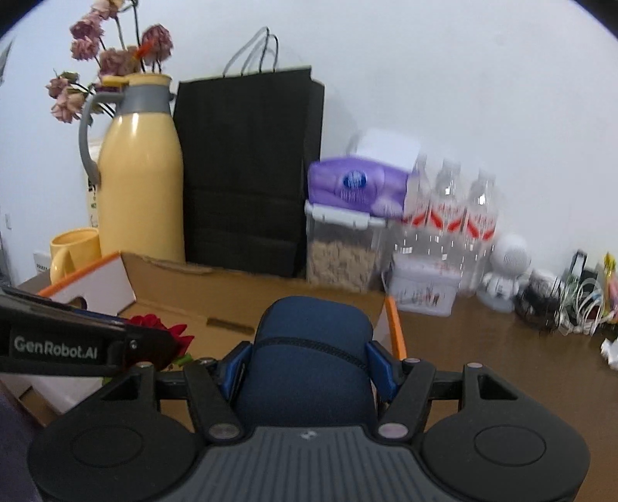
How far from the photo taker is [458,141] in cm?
40.6

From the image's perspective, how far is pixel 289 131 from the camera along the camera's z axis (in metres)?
0.363

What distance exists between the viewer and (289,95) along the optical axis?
0.342 m

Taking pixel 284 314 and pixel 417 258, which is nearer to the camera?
pixel 284 314

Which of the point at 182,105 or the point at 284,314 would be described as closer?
the point at 284,314

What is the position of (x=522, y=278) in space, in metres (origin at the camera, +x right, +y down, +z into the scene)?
(0.399, -0.001, 0.434)

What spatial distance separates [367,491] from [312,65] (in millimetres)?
559

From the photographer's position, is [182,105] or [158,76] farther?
[182,105]

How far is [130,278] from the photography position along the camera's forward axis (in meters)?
0.318

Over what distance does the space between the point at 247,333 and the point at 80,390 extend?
0.188 metres

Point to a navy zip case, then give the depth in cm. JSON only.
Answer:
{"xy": [309, 347], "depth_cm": 11.5}

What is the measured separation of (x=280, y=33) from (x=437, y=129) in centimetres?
34.3

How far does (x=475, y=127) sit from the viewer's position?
15.26 inches

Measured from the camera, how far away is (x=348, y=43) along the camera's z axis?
0.379 metres

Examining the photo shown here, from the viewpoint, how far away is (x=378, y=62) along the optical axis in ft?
1.260

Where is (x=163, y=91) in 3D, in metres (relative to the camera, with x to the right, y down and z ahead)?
(-0.204, -0.262, 0.299)

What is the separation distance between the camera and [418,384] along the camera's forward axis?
0.077m

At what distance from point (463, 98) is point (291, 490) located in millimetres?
553
